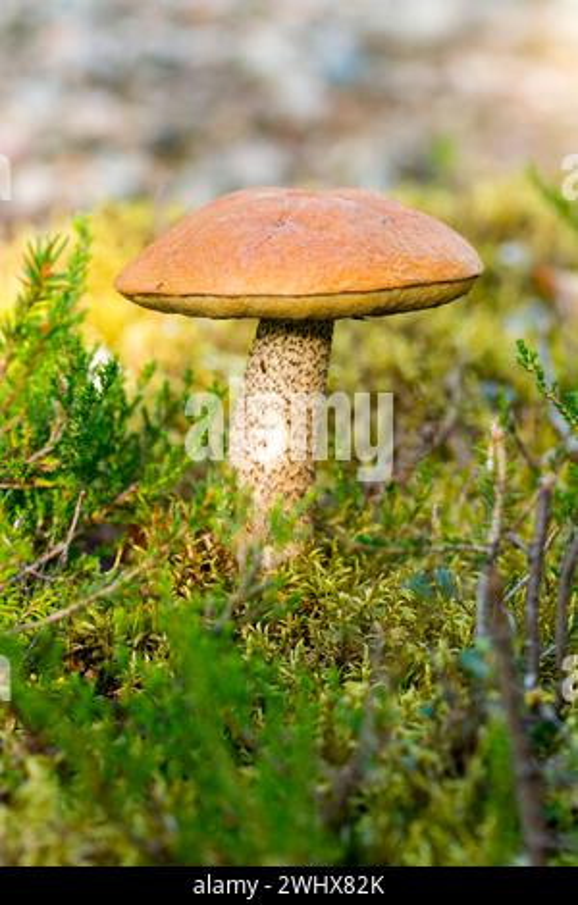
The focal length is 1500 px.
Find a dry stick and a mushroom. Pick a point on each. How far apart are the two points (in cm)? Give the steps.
Dry stick: at (519, 728), depth ≈ 41.3 cm
Mushroom: at (293, 305), depth ≈ 49.4 cm
Difference in the image plane ≈ 14.0 cm
Depth difference = 49.4 - 41.3 = 8.1 cm
Distance = √(difference in the image plane² + depth difference²) = √(14.0² + 8.1²) = 16.2 cm
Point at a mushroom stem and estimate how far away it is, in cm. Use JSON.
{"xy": [280, 424], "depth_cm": 57.5}
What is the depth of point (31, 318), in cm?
44.3
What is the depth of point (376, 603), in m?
0.552
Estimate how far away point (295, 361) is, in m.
0.567
